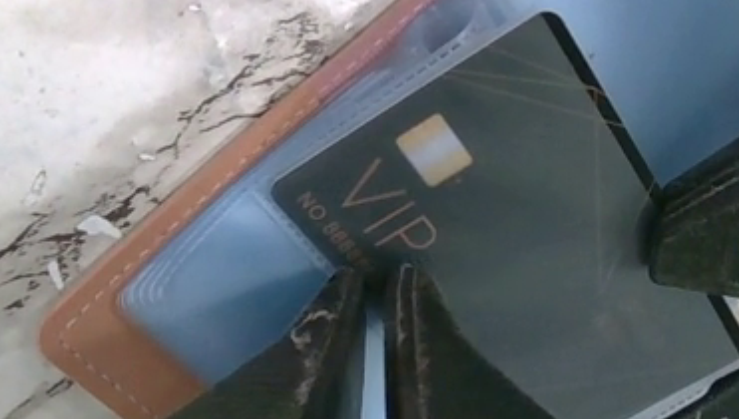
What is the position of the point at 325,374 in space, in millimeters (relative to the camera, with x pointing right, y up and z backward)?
(-5, -18, -96)

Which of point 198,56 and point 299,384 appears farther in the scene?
point 198,56

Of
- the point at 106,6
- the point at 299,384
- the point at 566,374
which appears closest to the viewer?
the point at 299,384

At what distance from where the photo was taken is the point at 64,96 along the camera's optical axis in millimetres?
130

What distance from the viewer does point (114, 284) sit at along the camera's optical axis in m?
0.141

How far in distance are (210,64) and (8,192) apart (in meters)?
0.035

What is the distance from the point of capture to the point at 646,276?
0.154m

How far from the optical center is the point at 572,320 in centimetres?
15.5

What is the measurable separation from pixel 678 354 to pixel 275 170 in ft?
0.277

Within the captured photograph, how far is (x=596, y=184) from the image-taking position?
14.4cm

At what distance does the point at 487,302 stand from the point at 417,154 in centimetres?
3.1

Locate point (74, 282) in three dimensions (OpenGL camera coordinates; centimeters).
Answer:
(-4.6, -1.1, -13.9)

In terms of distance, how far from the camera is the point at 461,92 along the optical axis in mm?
136

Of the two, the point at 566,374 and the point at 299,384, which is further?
the point at 566,374

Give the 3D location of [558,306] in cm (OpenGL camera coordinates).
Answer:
(3.4, -1.7, -15.4)

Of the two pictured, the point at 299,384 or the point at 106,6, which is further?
the point at 106,6

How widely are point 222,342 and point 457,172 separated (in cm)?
4.9

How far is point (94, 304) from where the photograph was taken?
14.0cm

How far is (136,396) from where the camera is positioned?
0.482 feet

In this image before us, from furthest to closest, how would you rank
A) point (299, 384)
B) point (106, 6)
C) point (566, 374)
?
point (566, 374) > point (106, 6) > point (299, 384)

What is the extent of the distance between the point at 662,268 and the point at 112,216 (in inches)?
3.61

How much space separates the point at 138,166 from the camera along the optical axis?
137 millimetres

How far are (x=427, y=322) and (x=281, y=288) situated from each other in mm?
40
